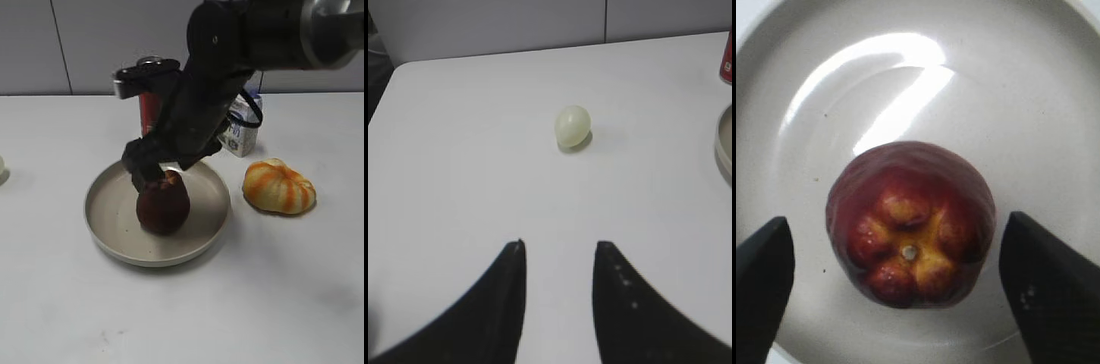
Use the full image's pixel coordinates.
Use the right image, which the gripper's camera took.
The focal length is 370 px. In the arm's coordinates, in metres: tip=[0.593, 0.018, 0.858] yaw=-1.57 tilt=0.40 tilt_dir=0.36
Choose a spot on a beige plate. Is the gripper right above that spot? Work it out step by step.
Beige plate: pixel (1052, 113)
Going straight down, the gripper lands at: (914, 214)
Gap right in the image ≈ 0.062 m
Gap up in the image ≈ 0.047 m
Image right, in the arm's axes = (cos(yaw), sin(yaw)) = (cos(-1.57), sin(-1.57)) = (0.001, -1.000)
Image up, in the arm's axes = (-sin(yaw), cos(yaw)) = (1.000, 0.001)
Move = gap right × image right + gap up × image up = 0.062 × (0.001, -1.000) + 0.047 × (1.000, 0.001) = (0.047, -0.062) m
Goal = tip + move = (0.593, 0.018) + (0.047, -0.062) = (0.640, -0.044) m
Length of the move = √(0.047² + (-0.062)²) = 0.078 m
Lined up (within 0.02 m)? 0.078 ≥ 0.02, so no
